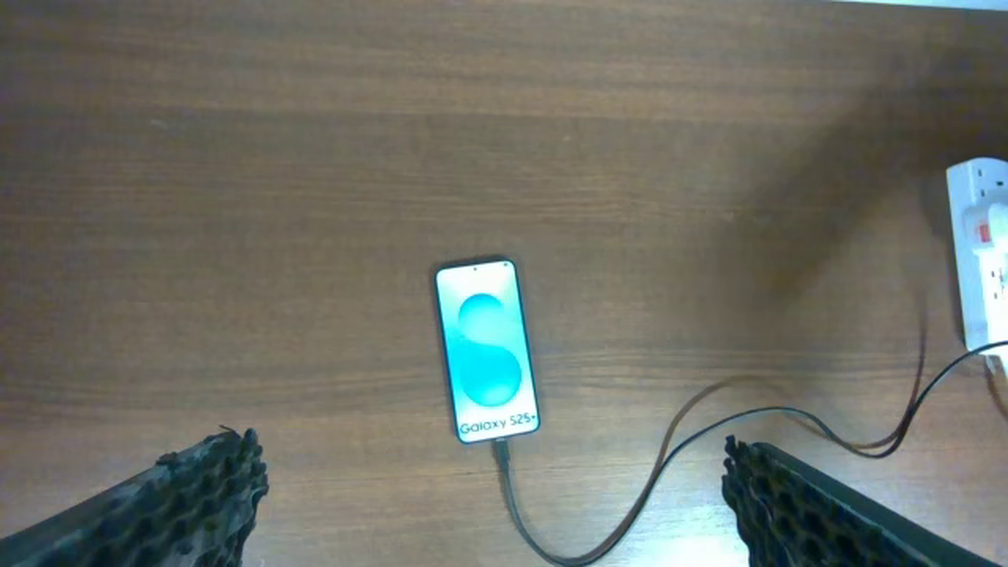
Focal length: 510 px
Suppose a coordinate system puts the phone at a higher x than the white adapter. Toward which image side, right or left, does x increase?
Answer: left
Which object has less sideways clearance from the picture's right border, the phone or the white adapter?
Answer: the white adapter
If a horizontal line swept down the image from its top edge, which would it touch first, the white adapter or the phone?
Answer: the white adapter
